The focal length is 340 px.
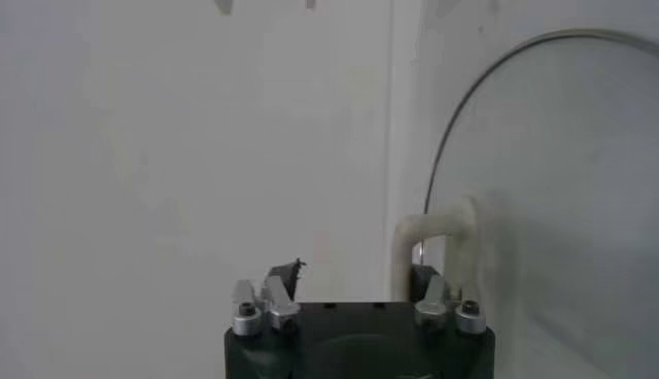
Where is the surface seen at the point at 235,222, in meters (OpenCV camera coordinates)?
(-0.145, 0.048, 0.512)

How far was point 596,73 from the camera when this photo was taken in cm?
14.3

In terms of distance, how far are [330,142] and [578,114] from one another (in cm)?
38.8

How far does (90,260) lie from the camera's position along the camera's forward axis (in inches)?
19.35

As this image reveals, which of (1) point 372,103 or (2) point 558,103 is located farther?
(1) point 372,103

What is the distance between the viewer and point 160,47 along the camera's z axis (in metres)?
0.472

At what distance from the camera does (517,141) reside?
189 mm

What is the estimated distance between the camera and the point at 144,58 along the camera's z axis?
18.51 inches

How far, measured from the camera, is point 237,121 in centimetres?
49.7

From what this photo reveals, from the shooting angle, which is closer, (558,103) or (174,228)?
(558,103)

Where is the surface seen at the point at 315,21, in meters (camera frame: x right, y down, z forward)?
(-0.023, -0.251, 0.499)

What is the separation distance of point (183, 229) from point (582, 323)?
19.16 inches

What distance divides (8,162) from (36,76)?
0.124 metres

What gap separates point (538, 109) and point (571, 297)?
9.2cm

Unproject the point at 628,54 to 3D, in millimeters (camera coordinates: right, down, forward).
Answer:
(116, -53, 131)

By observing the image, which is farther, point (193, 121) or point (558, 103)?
point (193, 121)

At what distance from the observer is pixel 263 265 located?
1.722 ft

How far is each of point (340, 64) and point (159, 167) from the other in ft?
1.007

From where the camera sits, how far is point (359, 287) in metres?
0.548

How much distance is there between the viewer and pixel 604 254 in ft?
0.439

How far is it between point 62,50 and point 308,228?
418mm
